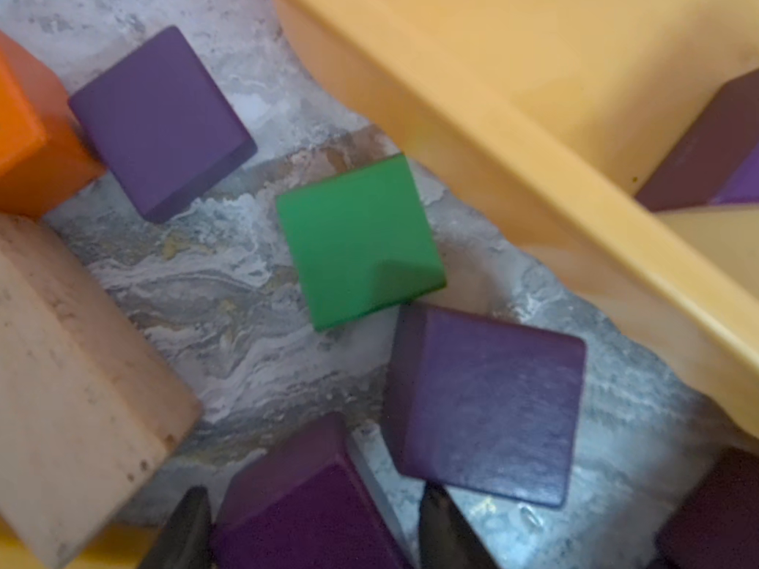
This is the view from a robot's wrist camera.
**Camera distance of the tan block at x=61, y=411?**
It's roughly 8.9 cm from the lens.

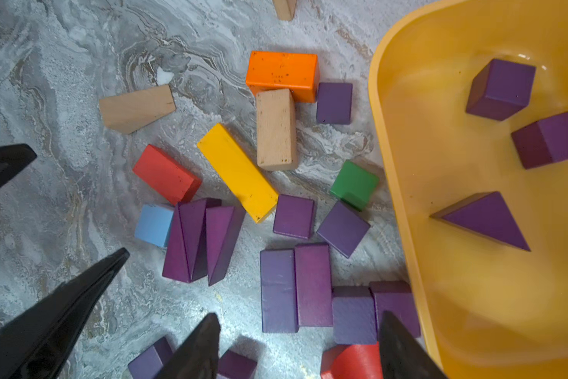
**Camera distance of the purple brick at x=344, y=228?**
It's roughly 19.3 cm from the lens.

